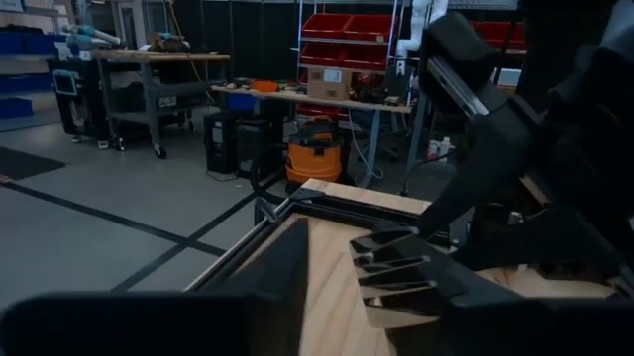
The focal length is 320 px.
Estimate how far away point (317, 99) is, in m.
2.701
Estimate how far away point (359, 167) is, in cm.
317.9
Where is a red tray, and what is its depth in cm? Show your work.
Location: (324, 25)
Edges: (303, 26), (344, 26)
Size in pixels = 344 - 303 = 41 px
Real size: about 51.5 cm
Distance = focal length * real size / size in pixels = 320 * 51.5 / 41 = 402.0 cm
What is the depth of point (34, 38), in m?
4.291
